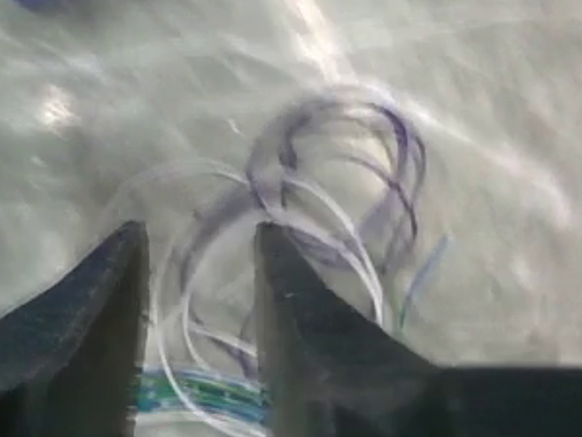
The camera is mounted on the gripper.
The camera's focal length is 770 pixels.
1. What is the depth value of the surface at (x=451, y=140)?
about 32cm
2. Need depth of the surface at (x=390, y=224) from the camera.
about 32cm
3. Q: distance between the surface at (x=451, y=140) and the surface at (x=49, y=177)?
about 17cm
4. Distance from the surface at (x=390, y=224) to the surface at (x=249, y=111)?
about 8cm
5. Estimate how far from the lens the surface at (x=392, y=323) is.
about 31cm
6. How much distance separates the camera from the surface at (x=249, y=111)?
about 33cm
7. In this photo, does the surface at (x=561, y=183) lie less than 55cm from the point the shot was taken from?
yes
